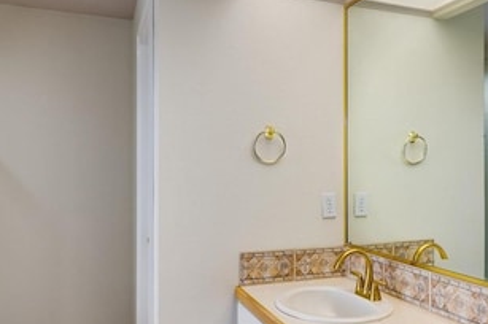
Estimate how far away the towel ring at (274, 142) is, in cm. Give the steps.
Edges: (281, 132), (257, 161)
Actual size ≈ 16.7 cm
Size in the image = sqrt((281 - 257)^2 + (161 - 132)^2) = 38 px
Focal length ≈ 460 px
Distance = focal length * actual size / size in the image = 460 * 16.7 / 38 = 202.2 cm
